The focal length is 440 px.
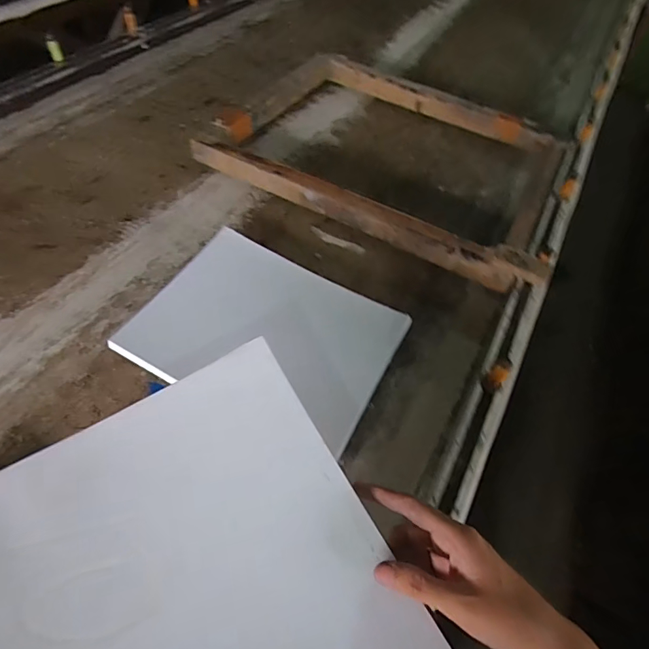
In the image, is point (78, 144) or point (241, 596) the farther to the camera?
point (78, 144)

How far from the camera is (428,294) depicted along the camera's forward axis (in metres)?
0.574

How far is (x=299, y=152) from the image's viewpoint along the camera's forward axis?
2.415 feet

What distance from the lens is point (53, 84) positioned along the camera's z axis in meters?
0.784

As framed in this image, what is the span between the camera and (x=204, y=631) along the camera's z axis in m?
0.255

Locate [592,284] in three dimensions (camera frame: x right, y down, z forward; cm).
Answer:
(107.5, -15.9, 175.1)

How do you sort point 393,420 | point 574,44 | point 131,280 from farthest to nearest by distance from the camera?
point 574,44, point 131,280, point 393,420

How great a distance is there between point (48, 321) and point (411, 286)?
0.438 meters

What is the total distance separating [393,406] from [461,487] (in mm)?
111

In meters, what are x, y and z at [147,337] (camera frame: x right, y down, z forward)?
(-0.192, 0.015, 0.475)

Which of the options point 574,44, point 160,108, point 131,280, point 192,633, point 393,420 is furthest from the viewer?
point 574,44

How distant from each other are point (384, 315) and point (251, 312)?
15.3 cm

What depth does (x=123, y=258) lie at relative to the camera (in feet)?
1.862

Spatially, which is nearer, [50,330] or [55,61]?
[50,330]

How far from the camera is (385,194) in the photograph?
0.707 m

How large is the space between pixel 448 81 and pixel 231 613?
103.4cm

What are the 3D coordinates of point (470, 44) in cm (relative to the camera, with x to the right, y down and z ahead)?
(34.9, -67.0, 104.6)

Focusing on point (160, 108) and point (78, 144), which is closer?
point (78, 144)

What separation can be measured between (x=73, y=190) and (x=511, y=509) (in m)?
1.252

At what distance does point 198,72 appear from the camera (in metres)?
0.887

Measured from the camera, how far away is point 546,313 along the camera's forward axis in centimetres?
201.9

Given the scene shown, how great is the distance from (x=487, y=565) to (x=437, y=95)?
78.1 centimetres

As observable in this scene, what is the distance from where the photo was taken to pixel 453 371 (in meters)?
0.506
